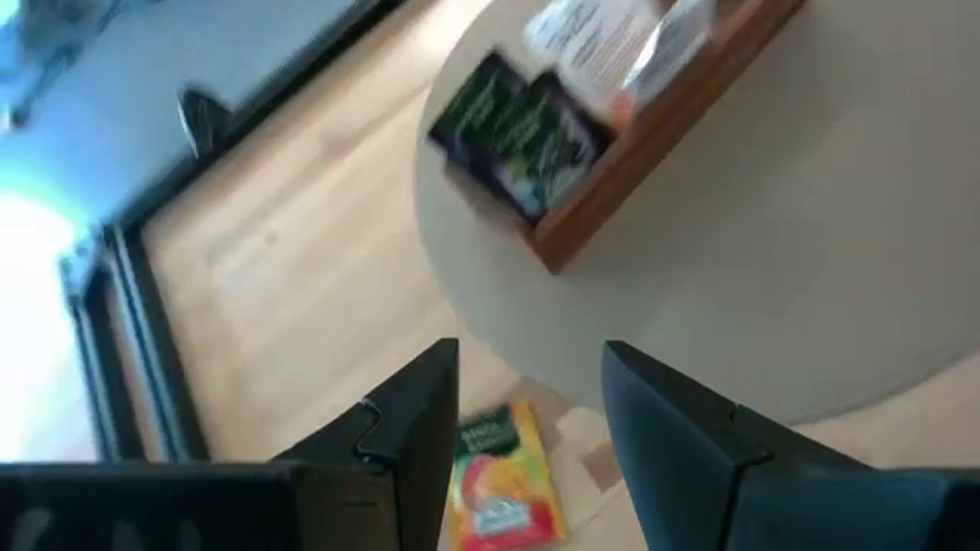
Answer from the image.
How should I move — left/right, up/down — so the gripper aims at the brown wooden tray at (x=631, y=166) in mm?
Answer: right 69 mm / up 19 mm
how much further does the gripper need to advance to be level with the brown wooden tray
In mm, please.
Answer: around 197 mm
